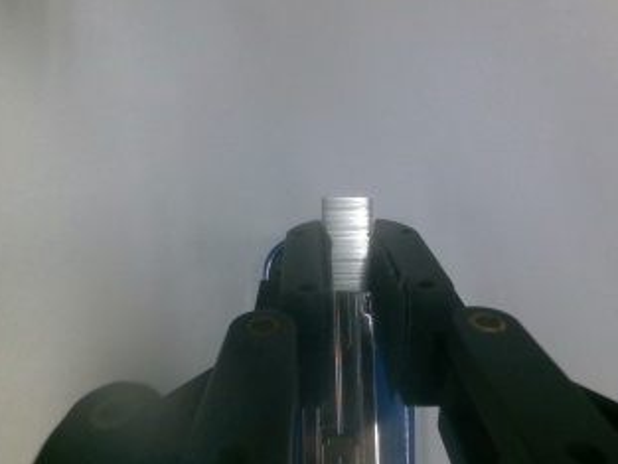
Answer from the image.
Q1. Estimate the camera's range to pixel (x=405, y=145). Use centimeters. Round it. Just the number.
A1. 19

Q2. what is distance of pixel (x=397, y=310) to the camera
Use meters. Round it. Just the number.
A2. 0.08

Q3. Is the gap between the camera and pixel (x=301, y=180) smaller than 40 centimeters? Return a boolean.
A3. True

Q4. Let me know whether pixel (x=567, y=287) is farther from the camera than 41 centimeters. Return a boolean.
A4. False

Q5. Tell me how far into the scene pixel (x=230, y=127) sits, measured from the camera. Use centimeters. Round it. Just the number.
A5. 20

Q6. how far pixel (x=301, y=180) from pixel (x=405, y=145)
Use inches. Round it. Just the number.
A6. 2

